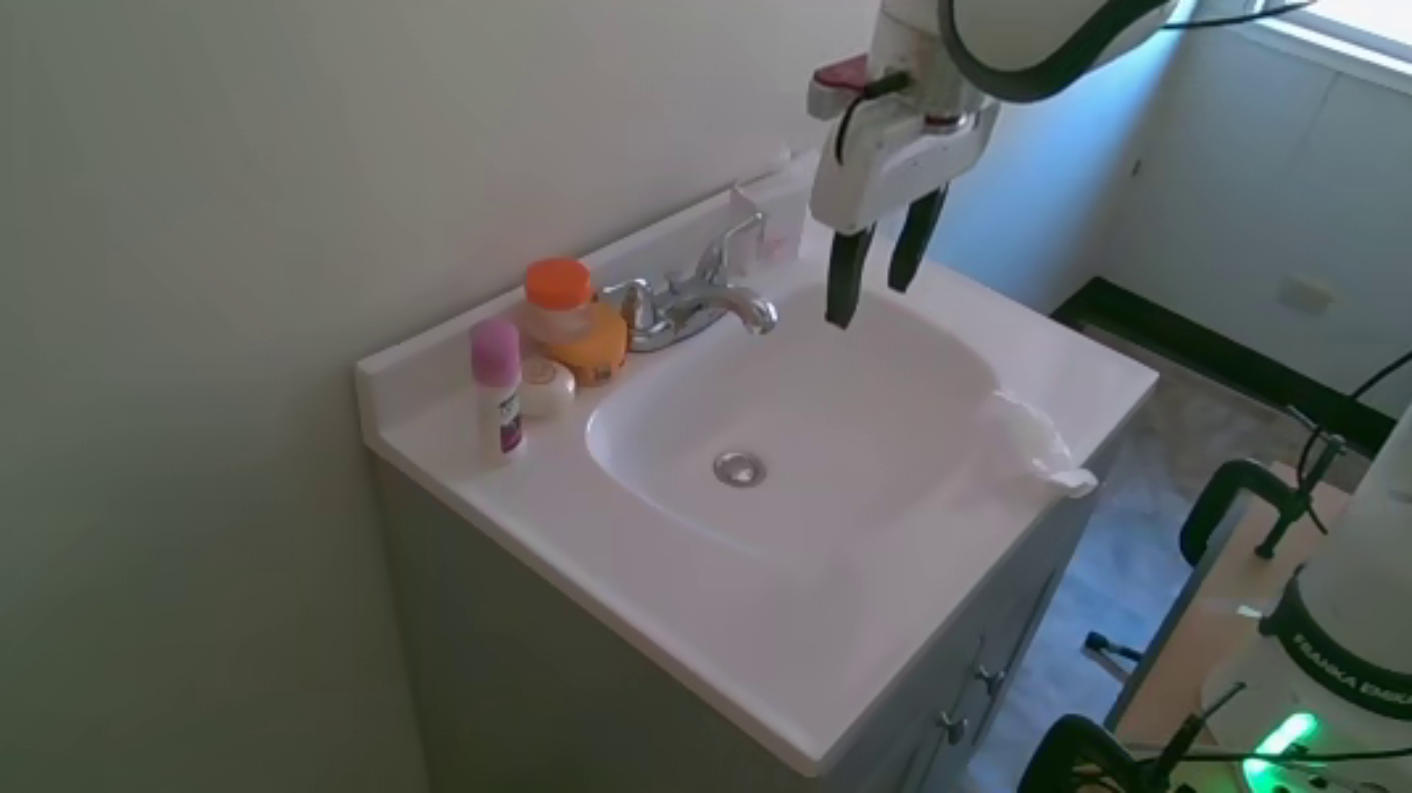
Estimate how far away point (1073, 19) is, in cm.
53.5
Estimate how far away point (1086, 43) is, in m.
0.541
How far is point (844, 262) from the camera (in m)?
0.762
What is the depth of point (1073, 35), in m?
0.539
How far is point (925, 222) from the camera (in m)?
0.818
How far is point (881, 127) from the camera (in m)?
0.665
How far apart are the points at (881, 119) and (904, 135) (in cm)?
3.1
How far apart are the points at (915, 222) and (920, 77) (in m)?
0.158
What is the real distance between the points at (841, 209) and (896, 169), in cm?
5.5
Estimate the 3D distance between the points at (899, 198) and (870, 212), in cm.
3.9
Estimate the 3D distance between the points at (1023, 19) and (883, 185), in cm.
17.9
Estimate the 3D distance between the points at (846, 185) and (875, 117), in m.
0.046
